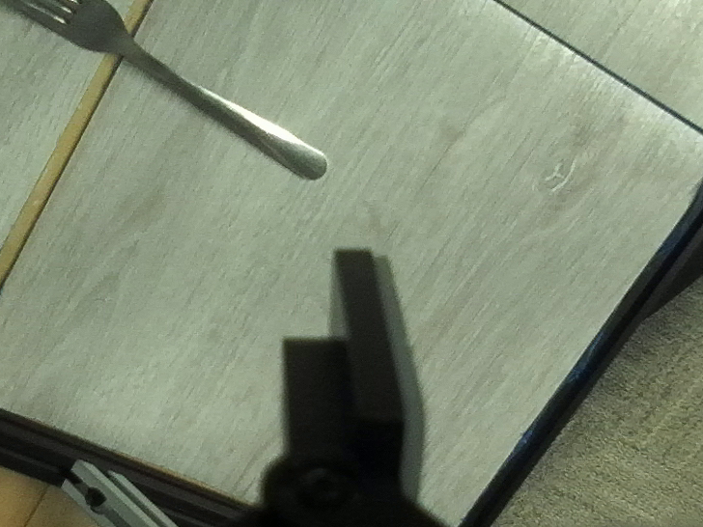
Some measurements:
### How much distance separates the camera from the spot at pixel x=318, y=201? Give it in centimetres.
Estimated at 52cm.

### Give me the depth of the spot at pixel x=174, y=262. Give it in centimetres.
51cm, roughly.

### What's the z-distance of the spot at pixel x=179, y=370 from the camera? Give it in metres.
It's 0.54m away.

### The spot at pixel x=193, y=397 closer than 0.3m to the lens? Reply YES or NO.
NO

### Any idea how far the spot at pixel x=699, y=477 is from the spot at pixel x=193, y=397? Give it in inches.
They're about 52in apart.

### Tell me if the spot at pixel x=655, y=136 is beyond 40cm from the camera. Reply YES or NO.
YES

